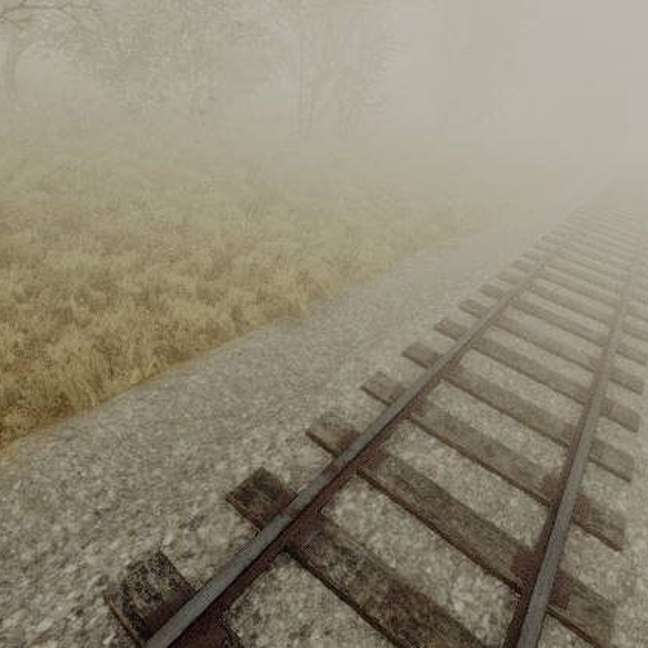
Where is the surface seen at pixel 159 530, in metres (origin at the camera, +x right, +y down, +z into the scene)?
(-1.12, 1.36, 3.48)

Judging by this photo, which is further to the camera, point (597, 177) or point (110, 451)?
point (597, 177)

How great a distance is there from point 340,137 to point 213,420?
17.5m

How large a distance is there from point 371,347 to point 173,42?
1021 centimetres

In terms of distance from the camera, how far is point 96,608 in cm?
301

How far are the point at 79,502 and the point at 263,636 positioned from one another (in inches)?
62.7

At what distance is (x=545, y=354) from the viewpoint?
23.0ft

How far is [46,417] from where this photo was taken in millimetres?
4682

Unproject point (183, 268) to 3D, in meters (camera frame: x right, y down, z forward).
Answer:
(-2.14, -0.88, 7.36)

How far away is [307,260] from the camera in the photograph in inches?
342

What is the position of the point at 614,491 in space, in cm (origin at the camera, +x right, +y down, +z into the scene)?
(269, 151, 499)

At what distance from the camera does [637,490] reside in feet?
16.7

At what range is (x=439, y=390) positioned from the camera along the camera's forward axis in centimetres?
569

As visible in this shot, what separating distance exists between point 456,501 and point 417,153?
1877 cm

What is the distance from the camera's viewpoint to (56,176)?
29.9 ft

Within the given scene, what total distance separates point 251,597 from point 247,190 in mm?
8834

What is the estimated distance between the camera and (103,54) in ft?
43.3

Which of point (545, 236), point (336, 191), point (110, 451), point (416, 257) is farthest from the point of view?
point (336, 191)

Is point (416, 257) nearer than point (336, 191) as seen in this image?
Yes

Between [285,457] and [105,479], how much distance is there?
141cm

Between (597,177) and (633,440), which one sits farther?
(597,177)

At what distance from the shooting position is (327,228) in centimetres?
1016

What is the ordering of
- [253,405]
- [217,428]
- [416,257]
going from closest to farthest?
[217,428], [253,405], [416,257]
